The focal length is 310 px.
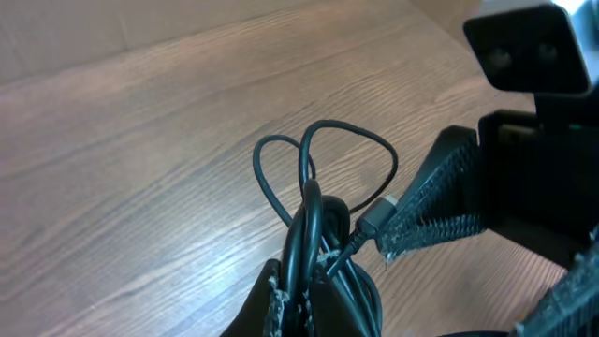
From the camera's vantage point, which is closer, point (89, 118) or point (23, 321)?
point (23, 321)

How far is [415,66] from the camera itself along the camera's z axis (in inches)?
27.59

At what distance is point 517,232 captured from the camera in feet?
0.540

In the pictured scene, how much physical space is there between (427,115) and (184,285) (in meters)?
0.539

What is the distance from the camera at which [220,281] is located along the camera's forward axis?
38.3cm

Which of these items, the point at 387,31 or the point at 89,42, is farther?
the point at 387,31

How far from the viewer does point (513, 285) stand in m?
0.468

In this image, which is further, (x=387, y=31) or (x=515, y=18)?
(x=387, y=31)

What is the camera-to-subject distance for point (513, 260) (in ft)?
1.611

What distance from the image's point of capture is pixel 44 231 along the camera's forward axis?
36.7cm

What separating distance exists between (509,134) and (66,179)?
1.608 feet

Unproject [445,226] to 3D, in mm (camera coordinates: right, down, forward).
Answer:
(78, 30, 162)

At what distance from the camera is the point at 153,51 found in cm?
55.1

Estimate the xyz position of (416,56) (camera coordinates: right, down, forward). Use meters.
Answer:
(0.276, -0.268, 0.723)

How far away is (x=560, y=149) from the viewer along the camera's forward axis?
0.135 metres

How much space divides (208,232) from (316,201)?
343 millimetres

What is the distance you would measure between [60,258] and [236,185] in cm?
22.7

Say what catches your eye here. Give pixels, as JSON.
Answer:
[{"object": "cables", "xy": [309, 215]}]
